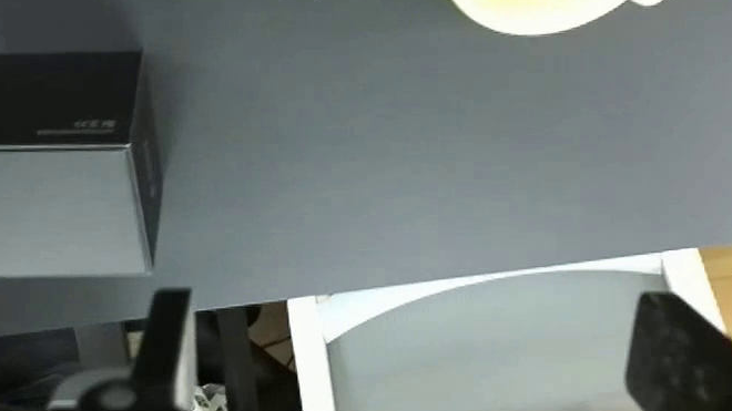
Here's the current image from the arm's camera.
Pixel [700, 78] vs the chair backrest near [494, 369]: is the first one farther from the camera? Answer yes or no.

no

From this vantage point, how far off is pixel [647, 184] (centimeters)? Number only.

56.6

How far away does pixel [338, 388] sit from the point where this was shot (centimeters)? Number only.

105.7

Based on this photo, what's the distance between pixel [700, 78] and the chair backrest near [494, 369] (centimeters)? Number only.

61.1

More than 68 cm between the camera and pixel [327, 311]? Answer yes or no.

yes

